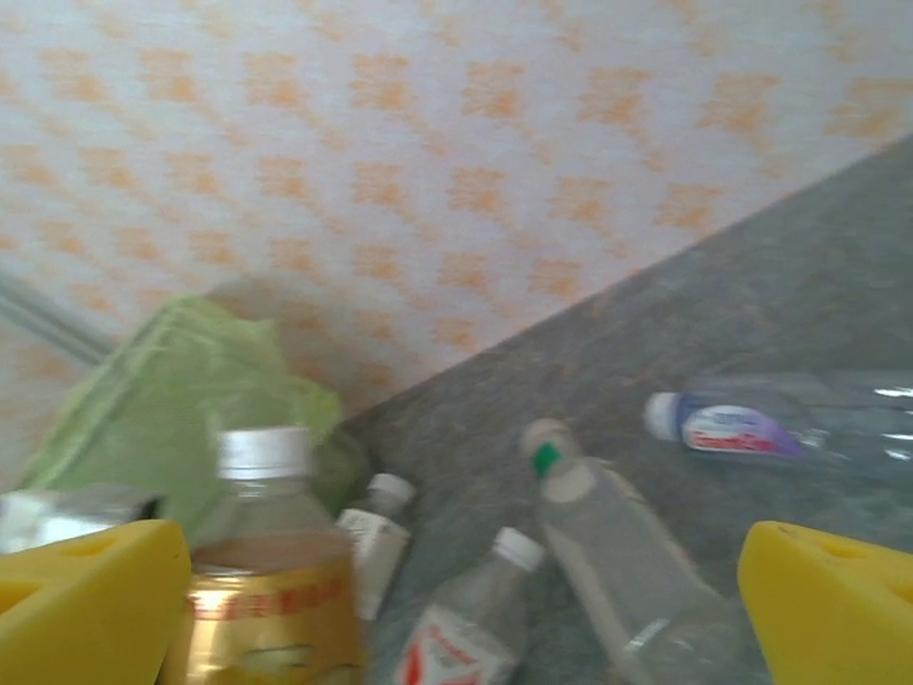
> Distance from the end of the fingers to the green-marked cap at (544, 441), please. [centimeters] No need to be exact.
34 cm
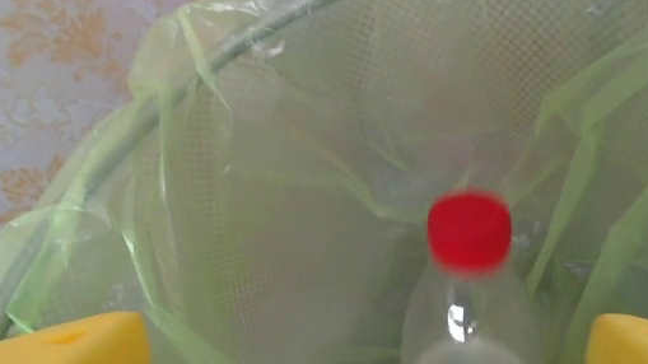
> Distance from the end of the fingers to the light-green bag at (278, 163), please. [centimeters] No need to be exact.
13 cm
